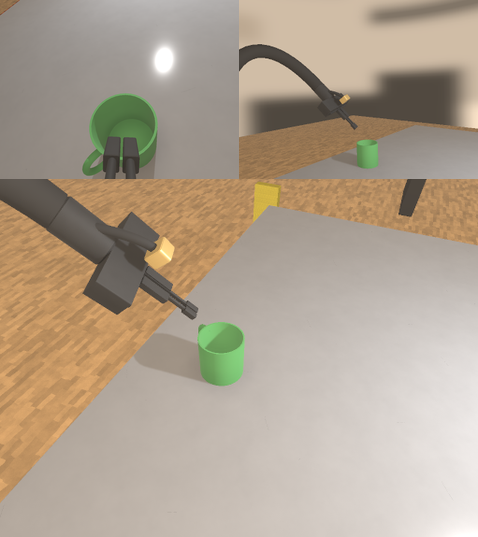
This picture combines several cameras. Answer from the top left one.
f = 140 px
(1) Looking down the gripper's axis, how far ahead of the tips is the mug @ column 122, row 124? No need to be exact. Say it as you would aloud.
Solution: Sixteen centimetres.
